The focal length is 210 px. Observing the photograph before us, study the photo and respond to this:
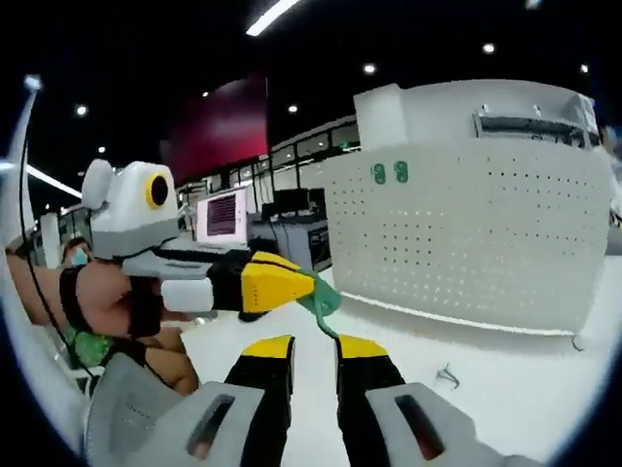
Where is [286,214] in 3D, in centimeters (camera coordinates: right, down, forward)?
(-41.9, -38.8, 301.7)

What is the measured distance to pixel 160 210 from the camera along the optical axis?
4.90 inches

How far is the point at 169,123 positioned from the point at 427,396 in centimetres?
109.1

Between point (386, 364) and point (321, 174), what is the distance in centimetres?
438.0

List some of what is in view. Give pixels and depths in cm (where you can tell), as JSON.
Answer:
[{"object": "table", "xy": [515, 389]}, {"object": "monitor", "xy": [222, 216], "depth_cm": 79.2}, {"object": "plate", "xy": [466, 233], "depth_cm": 30.3}, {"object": "small wire hook", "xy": [447, 375]}, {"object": "green hook", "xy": [323, 302], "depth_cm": 14.0}]

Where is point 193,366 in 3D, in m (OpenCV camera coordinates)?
(-0.242, 0.252, 0.303)

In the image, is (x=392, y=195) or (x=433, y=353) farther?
(x=392, y=195)

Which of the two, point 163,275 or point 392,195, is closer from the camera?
point 163,275

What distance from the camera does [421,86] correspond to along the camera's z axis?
6.467 ft

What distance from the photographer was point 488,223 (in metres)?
0.268

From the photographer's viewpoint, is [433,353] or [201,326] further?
[201,326]

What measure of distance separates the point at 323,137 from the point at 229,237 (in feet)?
12.682

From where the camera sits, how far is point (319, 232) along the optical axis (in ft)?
8.199

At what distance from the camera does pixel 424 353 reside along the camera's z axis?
0.945ft

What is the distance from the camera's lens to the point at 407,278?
0.415m

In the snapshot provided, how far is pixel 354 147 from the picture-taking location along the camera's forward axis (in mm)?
3507

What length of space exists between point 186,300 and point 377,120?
2.996m

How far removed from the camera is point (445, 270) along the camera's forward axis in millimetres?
348
